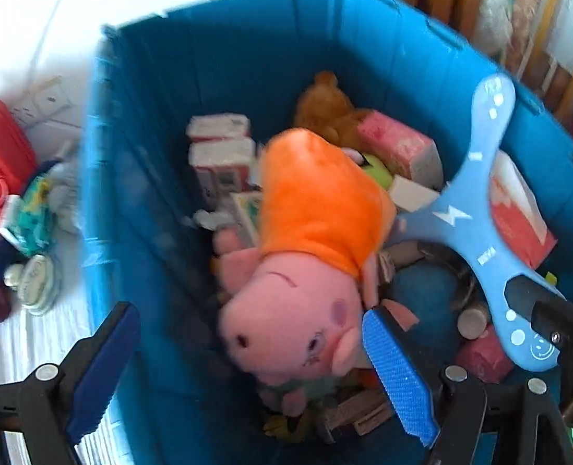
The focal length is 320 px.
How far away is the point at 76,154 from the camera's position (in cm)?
61.6

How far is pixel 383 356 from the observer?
0.334 feet

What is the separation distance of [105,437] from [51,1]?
0.780m

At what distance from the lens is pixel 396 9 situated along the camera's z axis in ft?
1.113

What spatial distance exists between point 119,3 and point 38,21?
178 mm

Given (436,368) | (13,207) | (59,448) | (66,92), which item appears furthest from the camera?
(66,92)

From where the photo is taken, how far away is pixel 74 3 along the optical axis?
0.409 metres

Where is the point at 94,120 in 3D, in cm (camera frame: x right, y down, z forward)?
(-15.1, -8.9, 21.0)

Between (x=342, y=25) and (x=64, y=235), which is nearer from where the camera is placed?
(x=342, y=25)

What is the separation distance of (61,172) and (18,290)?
0.233 m

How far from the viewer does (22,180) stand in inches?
19.27

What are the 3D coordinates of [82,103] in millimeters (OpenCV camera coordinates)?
(-469, -300, 592)

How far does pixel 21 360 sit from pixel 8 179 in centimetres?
36.0

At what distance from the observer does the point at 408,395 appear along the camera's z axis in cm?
8.1

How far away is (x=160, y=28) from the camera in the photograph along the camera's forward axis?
1.278 feet

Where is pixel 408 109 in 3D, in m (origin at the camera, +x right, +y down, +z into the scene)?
(0.179, -0.173, 0.413)

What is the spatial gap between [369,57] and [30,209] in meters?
0.619

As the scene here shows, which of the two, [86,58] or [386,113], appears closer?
[386,113]

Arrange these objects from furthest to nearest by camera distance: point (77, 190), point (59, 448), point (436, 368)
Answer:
point (77, 190) → point (436, 368) → point (59, 448)

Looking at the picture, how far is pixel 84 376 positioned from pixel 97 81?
11.10 inches

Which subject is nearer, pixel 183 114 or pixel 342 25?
pixel 342 25

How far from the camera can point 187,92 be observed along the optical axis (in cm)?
49.3

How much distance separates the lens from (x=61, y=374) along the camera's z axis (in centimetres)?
6.6
